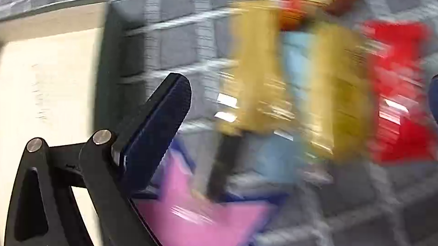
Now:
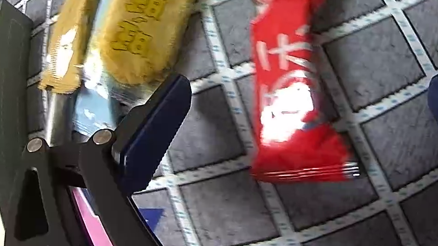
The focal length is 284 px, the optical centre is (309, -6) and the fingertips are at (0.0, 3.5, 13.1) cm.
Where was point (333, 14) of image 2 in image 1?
[421, 54]
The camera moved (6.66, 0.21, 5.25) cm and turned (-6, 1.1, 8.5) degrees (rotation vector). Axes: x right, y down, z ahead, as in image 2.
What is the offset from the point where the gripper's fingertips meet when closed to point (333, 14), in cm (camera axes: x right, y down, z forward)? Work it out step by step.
Match in image 1: (421, 54)
Lens distortion: too large to triangulate
Depth by eye ~ 13.1 cm
Right of the camera = (x - centre x) * depth / focal length = (333 - 309) * 13.1 / 284 = 1.1 cm
Down from the camera = (y - centre y) * depth / focal length = (14 - (-6)) * 13.1 / 284 = 0.9 cm
From the fingertips = (right, down, depth) - fingertips = (1.1, 0.9, 13.1) - (0.0, 3.5, 13.1) = (1.1, -2.6, 0.0) cm
Would the fingertips close on that exact spot? no
